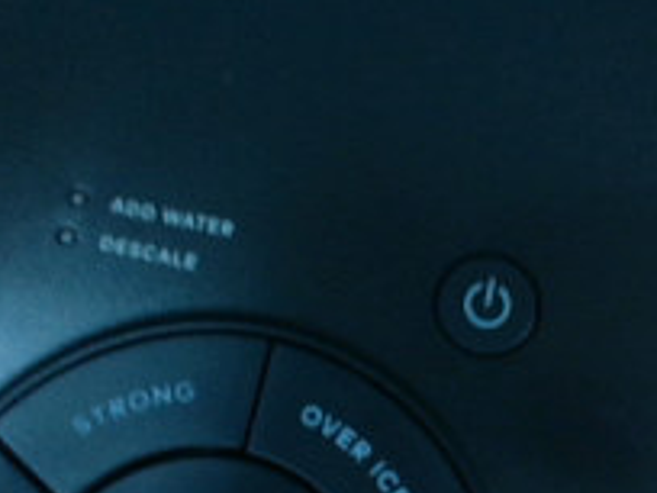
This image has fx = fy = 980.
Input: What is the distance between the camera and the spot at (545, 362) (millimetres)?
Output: 113
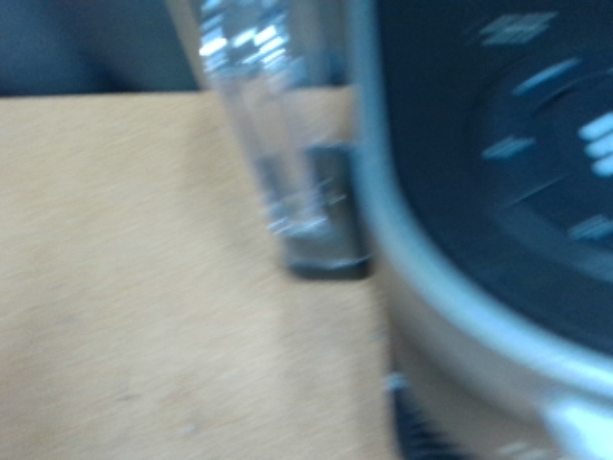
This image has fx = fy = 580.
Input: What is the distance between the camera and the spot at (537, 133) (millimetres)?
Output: 137
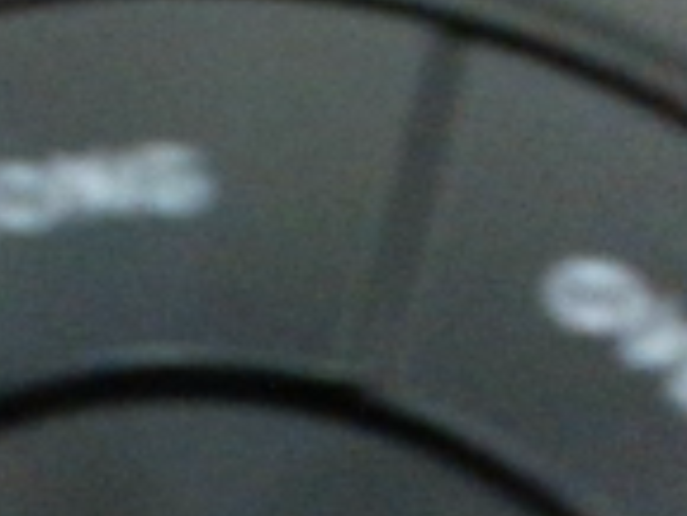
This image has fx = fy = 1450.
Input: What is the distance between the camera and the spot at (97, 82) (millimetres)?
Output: 49
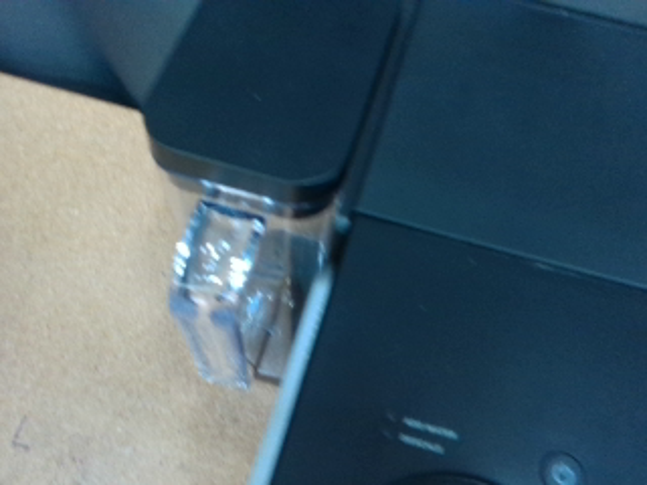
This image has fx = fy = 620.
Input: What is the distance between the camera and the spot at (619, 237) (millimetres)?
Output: 212
